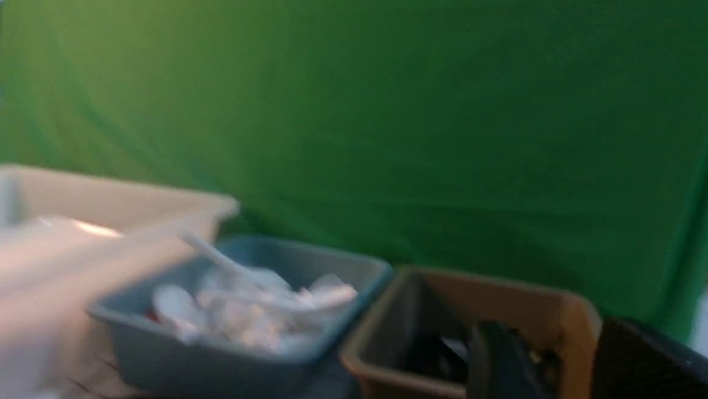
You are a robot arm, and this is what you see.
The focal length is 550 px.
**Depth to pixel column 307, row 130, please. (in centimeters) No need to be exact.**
72 cm

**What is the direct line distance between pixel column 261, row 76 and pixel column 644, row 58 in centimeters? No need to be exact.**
45 cm

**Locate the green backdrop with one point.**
column 380, row 109

